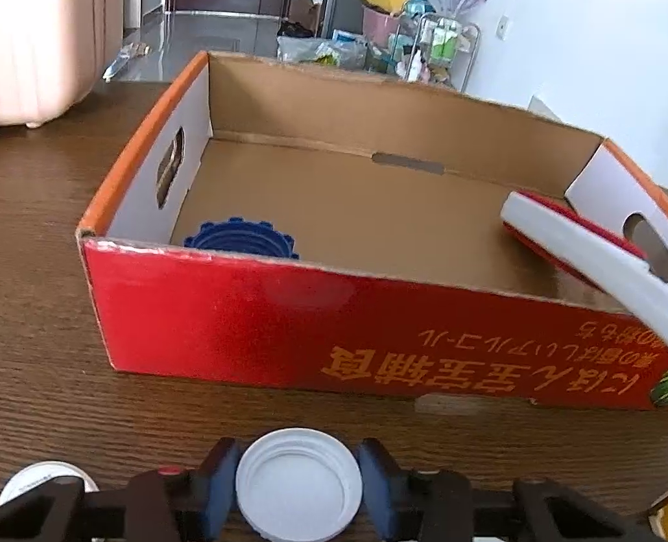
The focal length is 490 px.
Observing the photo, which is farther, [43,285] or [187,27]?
[187,27]

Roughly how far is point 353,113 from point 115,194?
0.745 feet

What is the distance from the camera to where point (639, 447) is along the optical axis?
0.206 m

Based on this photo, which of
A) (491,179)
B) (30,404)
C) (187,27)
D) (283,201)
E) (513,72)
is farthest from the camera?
(187,27)

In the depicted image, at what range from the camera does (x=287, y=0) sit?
3951 mm

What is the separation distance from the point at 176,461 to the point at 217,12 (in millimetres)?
4726

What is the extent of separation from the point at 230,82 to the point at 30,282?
19.9 cm

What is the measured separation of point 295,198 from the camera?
0.310 m

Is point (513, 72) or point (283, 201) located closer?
point (283, 201)

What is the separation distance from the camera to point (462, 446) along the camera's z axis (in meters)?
0.191

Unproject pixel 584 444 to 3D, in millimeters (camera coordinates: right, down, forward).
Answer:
(123, 80, 202)

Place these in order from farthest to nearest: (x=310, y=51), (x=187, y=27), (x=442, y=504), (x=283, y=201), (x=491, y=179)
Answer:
(x=187, y=27) → (x=310, y=51) → (x=491, y=179) → (x=283, y=201) → (x=442, y=504)

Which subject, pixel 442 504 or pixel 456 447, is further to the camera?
pixel 456 447

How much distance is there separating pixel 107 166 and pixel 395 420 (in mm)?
254

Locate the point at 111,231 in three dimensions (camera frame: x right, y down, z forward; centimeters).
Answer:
(-7.7, -1.5, 15.7)

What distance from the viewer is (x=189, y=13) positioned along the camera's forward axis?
3.933 m

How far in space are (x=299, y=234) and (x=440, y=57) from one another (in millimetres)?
1699

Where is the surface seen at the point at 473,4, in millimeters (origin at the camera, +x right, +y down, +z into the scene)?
(606, -1161, 1805)

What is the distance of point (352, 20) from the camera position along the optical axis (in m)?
2.591

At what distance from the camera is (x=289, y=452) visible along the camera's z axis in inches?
5.65

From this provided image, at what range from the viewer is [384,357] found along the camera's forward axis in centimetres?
18.0

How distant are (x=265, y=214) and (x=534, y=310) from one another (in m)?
0.177

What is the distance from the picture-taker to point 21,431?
0.507ft
